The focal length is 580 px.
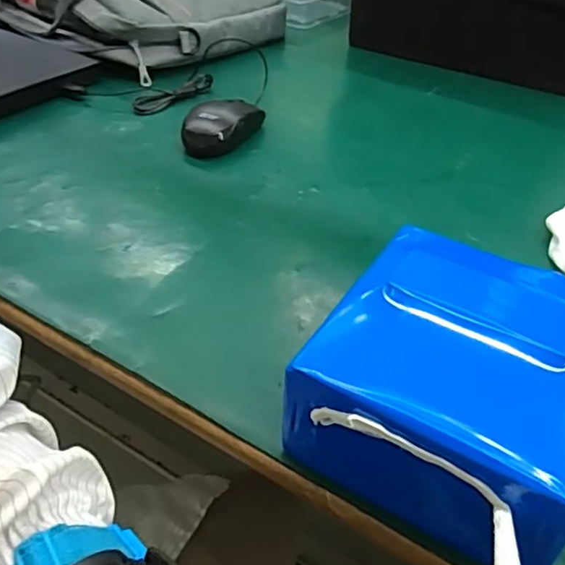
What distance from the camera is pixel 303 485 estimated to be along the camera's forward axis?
0.327 meters

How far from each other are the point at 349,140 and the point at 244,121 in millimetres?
124

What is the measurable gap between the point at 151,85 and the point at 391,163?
313mm

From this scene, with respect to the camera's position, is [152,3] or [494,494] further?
[152,3]

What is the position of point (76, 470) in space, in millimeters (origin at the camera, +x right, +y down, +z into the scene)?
(-94, 85, 289)

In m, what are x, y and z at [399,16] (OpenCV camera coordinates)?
(0.172, -0.390, 0.803)

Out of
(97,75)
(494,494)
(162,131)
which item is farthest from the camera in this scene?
(97,75)

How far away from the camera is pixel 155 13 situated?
28.50 inches

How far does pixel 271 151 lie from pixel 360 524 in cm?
40.2

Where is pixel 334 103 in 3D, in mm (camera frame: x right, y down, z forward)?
(69, -233, 728)

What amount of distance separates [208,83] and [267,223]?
0.850 feet

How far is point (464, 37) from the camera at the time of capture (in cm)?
78.3

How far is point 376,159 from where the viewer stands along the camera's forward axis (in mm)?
617

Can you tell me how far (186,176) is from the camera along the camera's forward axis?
57.1 cm

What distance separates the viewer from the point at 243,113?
610mm

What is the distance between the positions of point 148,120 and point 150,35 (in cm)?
14.4

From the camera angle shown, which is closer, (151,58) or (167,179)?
(167,179)

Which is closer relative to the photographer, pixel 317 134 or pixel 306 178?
pixel 306 178

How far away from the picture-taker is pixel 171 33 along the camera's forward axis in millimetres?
728

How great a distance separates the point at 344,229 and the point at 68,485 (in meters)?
0.348

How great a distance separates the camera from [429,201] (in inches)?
21.69

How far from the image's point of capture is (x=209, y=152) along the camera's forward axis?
0.591m

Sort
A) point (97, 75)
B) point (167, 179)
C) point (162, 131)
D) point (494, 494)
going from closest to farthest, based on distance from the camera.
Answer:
point (494, 494) → point (167, 179) → point (162, 131) → point (97, 75)
